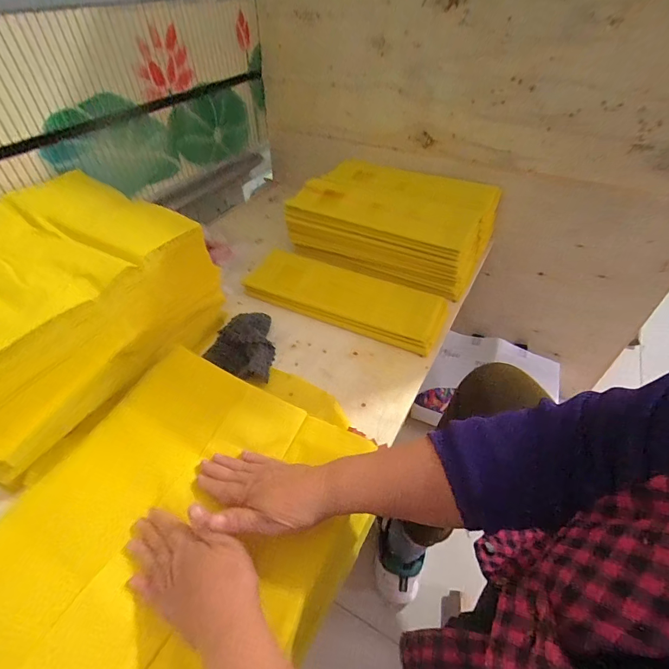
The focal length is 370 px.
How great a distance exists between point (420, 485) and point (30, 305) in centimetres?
44.9

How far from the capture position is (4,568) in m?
0.36

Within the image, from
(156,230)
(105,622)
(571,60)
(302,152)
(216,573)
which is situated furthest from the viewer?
(302,152)

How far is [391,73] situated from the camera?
856 mm

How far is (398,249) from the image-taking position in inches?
28.07

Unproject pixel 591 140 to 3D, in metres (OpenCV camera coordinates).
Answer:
(0.503, -0.381, 0.732)

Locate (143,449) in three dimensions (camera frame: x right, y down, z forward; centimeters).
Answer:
(-23.1, 13.8, 45.1)

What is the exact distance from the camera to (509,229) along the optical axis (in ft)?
2.88

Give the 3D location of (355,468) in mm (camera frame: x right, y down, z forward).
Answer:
(19, 125, 348)

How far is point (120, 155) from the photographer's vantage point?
713 millimetres

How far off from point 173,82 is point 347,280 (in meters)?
0.54

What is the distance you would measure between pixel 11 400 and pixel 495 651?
0.49 m

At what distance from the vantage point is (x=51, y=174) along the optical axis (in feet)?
2.01

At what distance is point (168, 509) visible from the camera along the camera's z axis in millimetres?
395

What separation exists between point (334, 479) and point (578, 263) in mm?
827

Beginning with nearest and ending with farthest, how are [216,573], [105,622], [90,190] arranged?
[216,573] < [105,622] < [90,190]

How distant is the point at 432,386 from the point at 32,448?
0.85m

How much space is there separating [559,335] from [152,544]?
1.01 metres

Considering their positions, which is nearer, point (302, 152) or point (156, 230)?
point (156, 230)

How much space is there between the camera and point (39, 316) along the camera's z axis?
0.40 m

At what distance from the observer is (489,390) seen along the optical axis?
2.112 ft

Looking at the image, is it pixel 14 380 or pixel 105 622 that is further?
pixel 14 380

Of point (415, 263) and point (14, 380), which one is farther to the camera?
point (415, 263)
